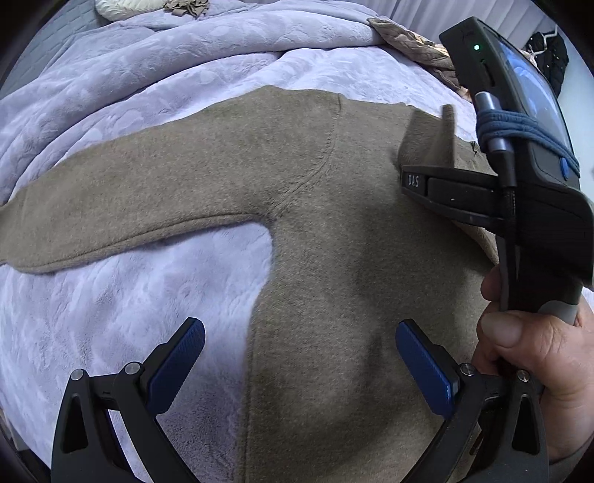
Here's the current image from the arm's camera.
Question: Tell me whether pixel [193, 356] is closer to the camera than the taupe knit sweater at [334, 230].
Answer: yes

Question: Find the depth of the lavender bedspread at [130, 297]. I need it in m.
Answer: Its depth is about 0.119 m.

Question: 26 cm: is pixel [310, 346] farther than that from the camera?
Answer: no

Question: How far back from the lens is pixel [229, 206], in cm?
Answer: 13.9 cm from the camera.

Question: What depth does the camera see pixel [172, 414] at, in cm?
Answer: Maybe 9.6 cm.

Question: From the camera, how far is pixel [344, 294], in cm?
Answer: That's 14.3 cm.

